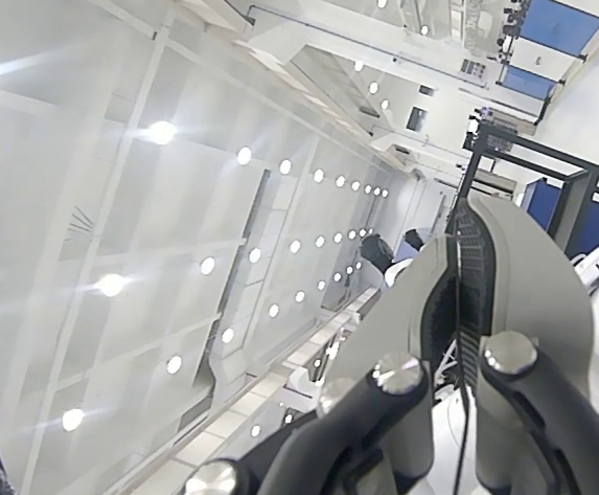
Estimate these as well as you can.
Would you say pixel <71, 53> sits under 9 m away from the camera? Yes.
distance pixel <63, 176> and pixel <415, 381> 4.39 m.
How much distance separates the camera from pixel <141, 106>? 4.41 m.
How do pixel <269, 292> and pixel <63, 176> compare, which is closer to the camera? Pixel <63, 176>.
